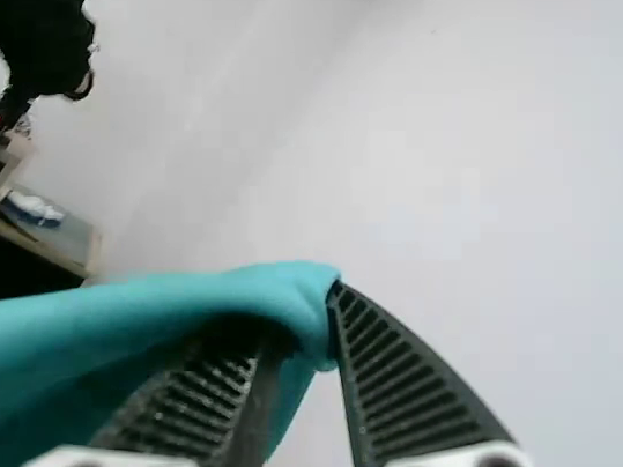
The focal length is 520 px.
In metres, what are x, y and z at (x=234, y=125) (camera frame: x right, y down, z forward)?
(-0.188, -0.263, 1.283)

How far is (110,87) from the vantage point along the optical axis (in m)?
1.307

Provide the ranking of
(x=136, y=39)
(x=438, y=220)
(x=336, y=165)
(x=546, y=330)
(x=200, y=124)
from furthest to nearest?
1. (x=200, y=124)
2. (x=136, y=39)
3. (x=336, y=165)
4. (x=438, y=220)
5. (x=546, y=330)

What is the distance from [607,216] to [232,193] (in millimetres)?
766

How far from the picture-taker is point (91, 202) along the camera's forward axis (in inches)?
54.47

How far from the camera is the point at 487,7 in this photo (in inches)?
31.64

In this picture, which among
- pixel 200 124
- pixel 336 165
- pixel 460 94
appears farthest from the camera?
pixel 200 124

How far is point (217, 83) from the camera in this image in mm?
1410

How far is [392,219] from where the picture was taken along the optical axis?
71.7 centimetres

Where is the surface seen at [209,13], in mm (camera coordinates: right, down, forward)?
(-253, -549, 1321)

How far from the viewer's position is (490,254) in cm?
56.7

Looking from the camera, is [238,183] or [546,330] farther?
[238,183]

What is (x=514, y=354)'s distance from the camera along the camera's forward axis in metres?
0.490

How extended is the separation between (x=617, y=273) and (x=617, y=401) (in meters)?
0.114

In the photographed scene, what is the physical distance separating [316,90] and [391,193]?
0.415 meters

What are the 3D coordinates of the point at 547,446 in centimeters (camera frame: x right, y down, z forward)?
(19.4, 17.5, 42.8)

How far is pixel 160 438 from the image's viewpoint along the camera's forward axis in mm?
86

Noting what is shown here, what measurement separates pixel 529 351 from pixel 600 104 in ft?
0.937

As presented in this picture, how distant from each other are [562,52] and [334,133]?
401 mm

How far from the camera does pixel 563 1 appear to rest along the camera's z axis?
2.262 feet

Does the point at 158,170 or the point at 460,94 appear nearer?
the point at 460,94

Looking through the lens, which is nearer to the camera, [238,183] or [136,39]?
[238,183]

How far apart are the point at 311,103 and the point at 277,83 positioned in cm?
19.8
